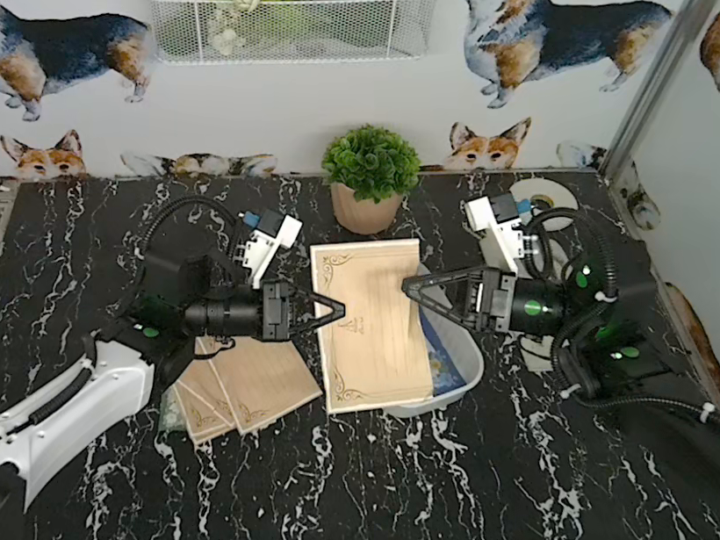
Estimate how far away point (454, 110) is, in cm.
116.4
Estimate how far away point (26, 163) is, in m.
1.246
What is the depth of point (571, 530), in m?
0.836
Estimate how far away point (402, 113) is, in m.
1.175
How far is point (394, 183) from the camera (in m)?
1.023
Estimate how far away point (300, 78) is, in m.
1.114
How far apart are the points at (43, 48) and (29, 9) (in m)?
0.068
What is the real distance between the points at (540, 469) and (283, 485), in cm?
34.8
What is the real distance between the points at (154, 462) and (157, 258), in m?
0.394
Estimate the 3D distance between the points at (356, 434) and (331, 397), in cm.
22.5
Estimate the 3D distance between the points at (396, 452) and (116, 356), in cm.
47.2
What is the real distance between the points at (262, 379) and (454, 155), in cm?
59.2
